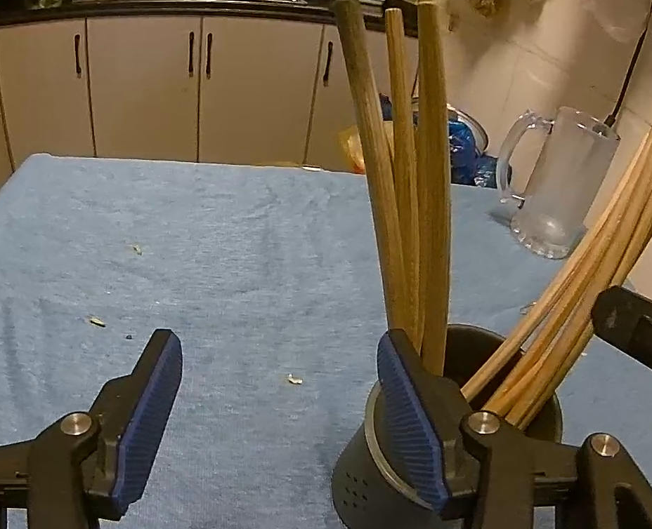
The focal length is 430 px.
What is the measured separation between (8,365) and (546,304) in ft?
1.063

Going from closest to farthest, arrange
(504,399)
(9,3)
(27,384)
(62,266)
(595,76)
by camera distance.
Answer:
(504,399), (27,384), (62,266), (595,76), (9,3)

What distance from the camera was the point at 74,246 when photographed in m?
0.330

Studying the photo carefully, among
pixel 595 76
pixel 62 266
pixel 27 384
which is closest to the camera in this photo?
pixel 27 384

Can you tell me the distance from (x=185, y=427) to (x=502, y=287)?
31.4cm

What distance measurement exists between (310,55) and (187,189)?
3.280 feet

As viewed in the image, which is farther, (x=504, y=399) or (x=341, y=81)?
(x=341, y=81)

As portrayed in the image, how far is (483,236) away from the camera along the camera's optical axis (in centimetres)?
46.7

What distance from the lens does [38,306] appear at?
0.273 meters

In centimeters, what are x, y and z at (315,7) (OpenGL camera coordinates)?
(-1.8, 80.7, -118.9)

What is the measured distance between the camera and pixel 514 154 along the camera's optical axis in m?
0.850

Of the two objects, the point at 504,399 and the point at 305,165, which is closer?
the point at 504,399

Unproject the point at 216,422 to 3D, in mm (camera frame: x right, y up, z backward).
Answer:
(-65, -98, -246)

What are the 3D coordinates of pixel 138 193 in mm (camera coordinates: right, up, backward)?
(-190, 70, -407)

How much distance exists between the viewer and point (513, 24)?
82.3 centimetres

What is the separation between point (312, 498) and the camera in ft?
0.727

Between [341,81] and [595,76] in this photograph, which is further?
[341,81]

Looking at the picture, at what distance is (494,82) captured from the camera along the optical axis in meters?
0.929

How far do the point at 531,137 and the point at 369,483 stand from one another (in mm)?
816

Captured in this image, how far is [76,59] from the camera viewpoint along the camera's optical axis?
1.101 m

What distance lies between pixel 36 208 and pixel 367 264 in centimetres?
32.9

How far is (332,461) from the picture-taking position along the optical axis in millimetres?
242
